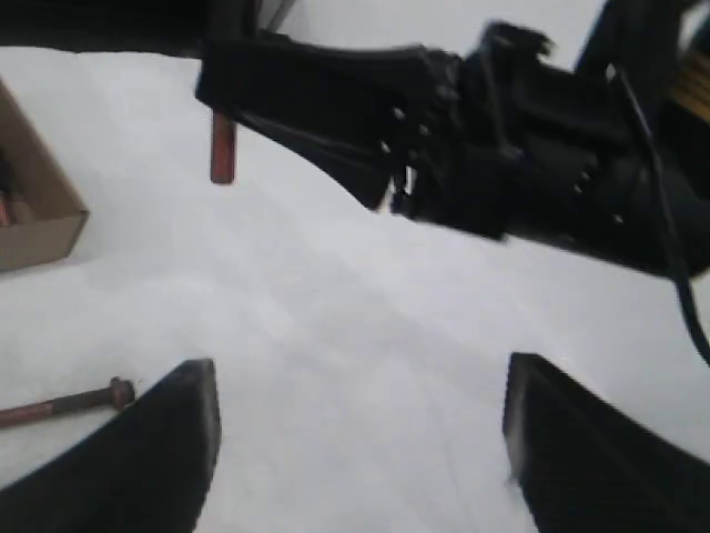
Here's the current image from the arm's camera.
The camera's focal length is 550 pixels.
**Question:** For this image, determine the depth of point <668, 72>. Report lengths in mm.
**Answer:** about 194 mm

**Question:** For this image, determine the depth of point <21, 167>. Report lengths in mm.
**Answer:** about 345 mm

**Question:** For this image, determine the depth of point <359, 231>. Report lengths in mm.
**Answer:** about 573 mm

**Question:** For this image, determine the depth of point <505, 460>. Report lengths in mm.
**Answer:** about 488 mm

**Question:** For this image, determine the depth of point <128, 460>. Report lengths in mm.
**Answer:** about 78 mm

